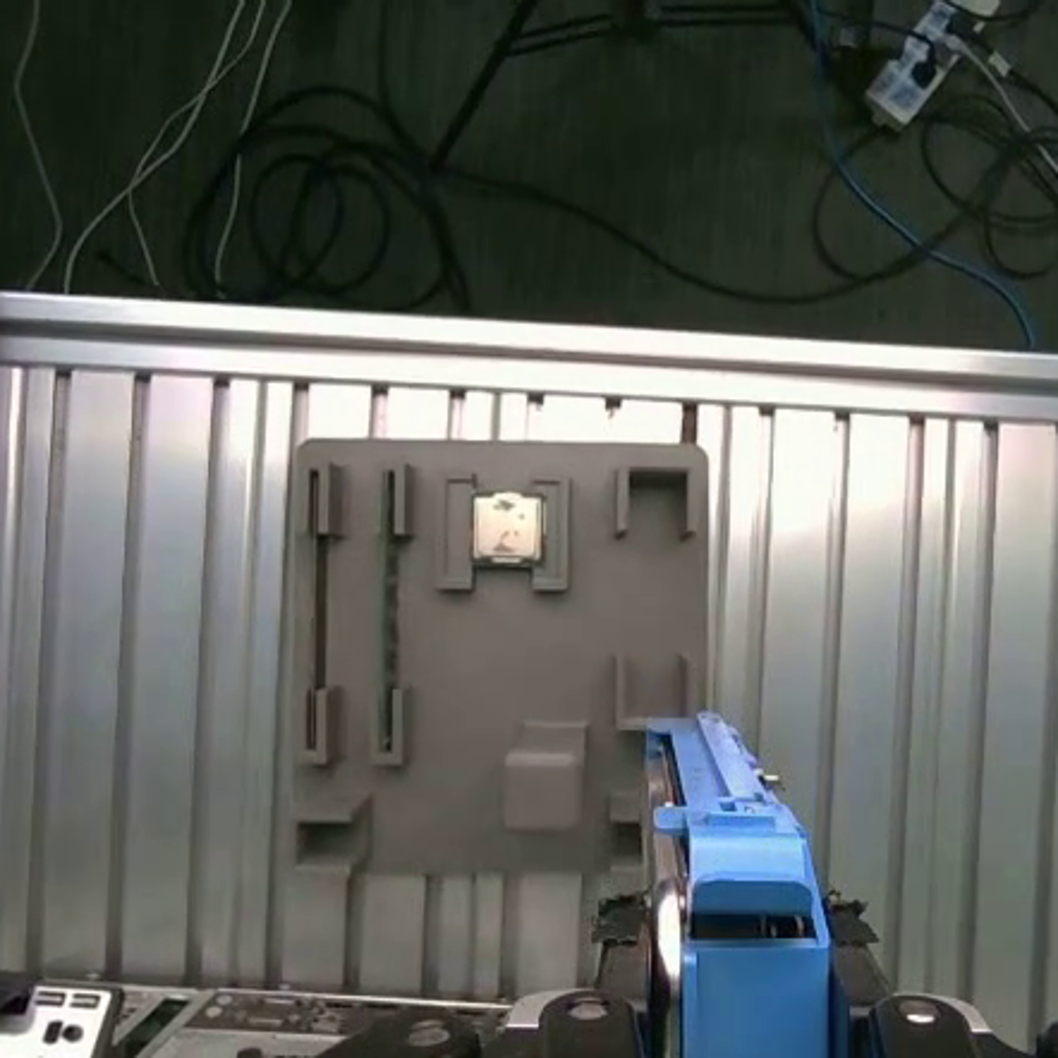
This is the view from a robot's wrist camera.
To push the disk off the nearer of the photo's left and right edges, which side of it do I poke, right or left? left
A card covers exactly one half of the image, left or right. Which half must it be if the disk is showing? left
